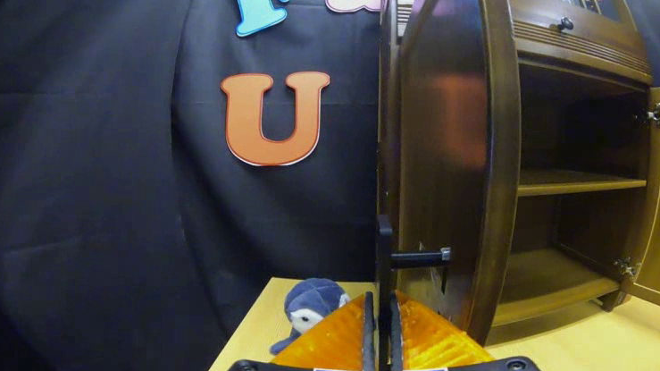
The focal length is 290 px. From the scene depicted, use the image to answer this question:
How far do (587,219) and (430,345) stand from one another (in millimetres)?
701

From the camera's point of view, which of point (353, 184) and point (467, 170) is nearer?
point (467, 170)

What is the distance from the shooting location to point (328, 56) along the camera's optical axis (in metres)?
0.720

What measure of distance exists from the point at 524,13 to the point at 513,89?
1.132 ft

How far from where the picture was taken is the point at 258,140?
2.453 feet

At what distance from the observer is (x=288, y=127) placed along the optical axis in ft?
2.441

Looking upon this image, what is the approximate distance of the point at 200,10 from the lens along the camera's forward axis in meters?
0.671

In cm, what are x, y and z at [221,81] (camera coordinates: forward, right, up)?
(72.7, -32.1, 32.2)

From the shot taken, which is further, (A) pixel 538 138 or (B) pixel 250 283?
(B) pixel 250 283

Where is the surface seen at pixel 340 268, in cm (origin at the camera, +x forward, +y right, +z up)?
(78.8, 2.3, -27.0)

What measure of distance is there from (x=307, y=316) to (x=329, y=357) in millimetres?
286

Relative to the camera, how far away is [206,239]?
794 mm

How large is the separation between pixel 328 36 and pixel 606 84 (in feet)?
2.331

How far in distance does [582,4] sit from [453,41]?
73.5 cm

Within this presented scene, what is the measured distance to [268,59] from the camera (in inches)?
28.67

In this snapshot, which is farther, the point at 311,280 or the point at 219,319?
the point at 219,319

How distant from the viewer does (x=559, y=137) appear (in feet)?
1.921

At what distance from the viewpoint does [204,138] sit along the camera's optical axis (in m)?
0.741

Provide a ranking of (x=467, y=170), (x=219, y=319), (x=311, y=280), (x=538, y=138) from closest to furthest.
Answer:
1. (x=467, y=170)
2. (x=311, y=280)
3. (x=538, y=138)
4. (x=219, y=319)

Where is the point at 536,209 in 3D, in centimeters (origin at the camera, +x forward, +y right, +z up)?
(61.8, 54.5, -8.4)

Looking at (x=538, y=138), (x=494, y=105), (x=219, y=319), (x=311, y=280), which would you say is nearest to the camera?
(x=494, y=105)

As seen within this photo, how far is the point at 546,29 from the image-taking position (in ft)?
0.878

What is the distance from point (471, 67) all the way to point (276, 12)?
816mm
